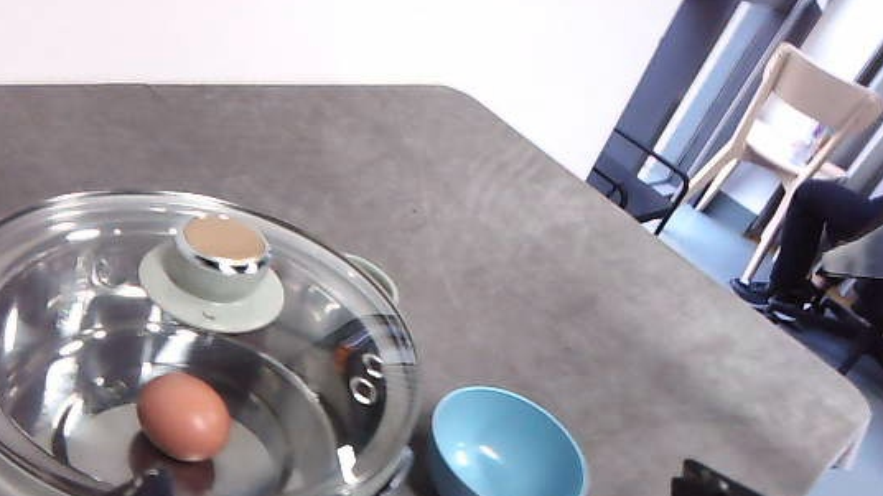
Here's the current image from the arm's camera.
Which way, left or right, is the wrong direction to pan the camera to centre the lid? Format: JSON Answer: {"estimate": "right"}
If pixel rows were numbered from the bottom of the photo upward, which of the egg at pixel column 185, row 417 or the lid would sit on a higher-numbered row? Format: JSON Answer: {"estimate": "the lid"}
If someone said the camera shows the lid on the gripper's right, would you agree or disagree? Format: JSON Answer: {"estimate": "disagree"}
